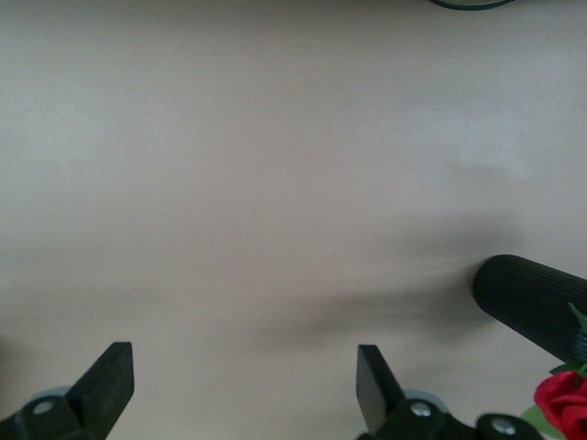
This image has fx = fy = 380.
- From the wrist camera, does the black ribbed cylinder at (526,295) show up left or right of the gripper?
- right
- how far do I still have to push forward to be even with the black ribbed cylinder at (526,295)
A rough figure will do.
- 0.27 m
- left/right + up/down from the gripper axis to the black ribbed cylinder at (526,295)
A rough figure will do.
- right by 0.31 m and down by 0.07 m
